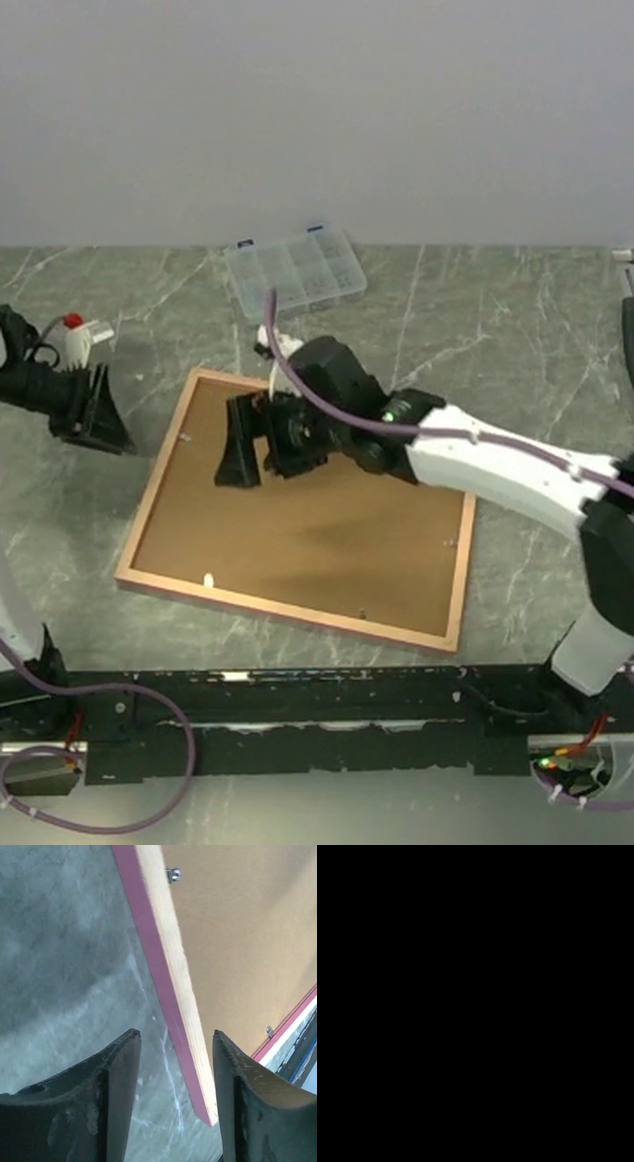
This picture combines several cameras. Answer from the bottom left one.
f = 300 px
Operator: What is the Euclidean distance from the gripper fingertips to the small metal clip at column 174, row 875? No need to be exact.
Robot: 4 in.
